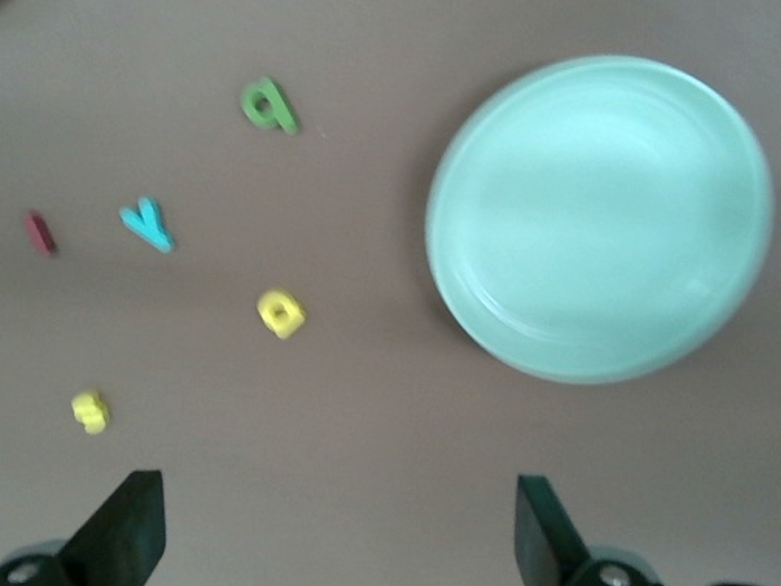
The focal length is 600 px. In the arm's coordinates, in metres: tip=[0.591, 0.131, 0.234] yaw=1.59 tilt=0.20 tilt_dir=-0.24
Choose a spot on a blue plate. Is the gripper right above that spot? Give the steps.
Blue plate: at (599, 224)
Where the gripper would land: (382, 248)
Error right in the image ~ 0.136 m
Error up in the image ~ 0.017 m
Image right, in the arm's axes = (cos(yaw), sin(yaw)) = (cos(1.59), sin(1.59)) = (-0.019, 1.000)
Image up, in the arm's axes = (-sin(yaw), cos(yaw)) = (-1.000, -0.019)
Move = error right * image right + error up * image up = 0.136 * (-0.019, 1.000) + 0.017 * (-1.000, -0.019) = (-0.020, 0.136) m
New position = tip + move = (0.591, 0.131) + (-0.020, 0.136) = (0.571, 0.267) m
Distance to move = sqrt((-0.020)**2 + 0.136**2) = 0.137 m
Lined up (within 0.02 m)? 0.137 >= 0.02, so no
